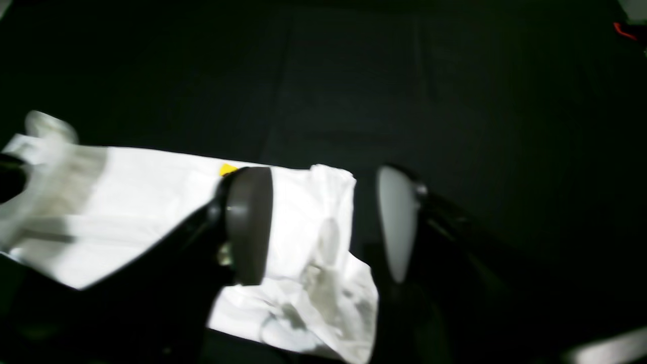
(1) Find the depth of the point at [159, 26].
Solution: Roughly 48cm
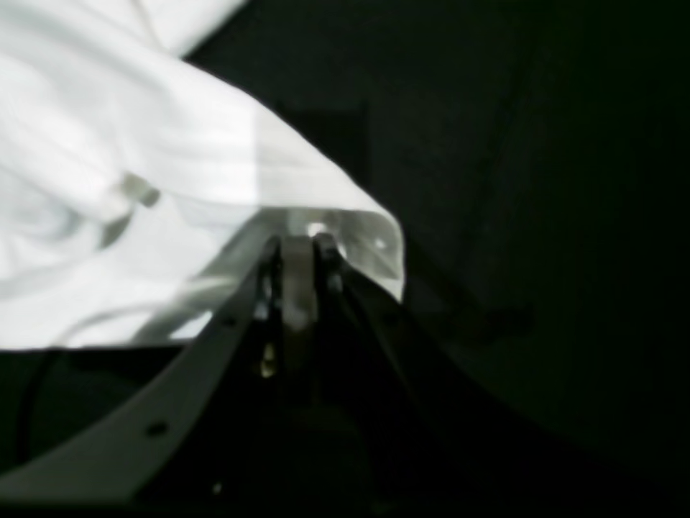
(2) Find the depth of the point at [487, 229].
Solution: Roughly 17cm
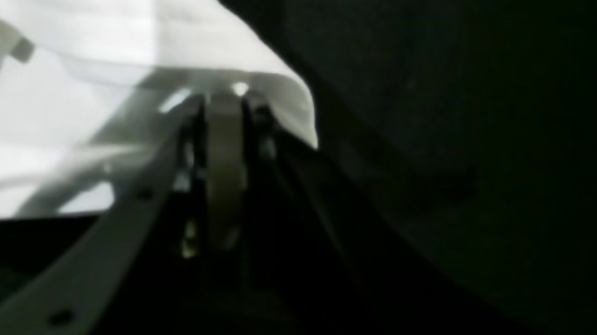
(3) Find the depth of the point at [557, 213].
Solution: Roughly 21cm
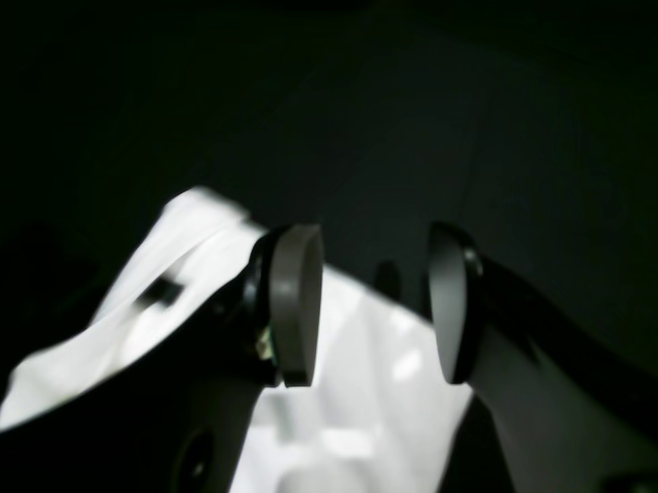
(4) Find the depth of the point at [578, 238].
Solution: Roughly 27cm
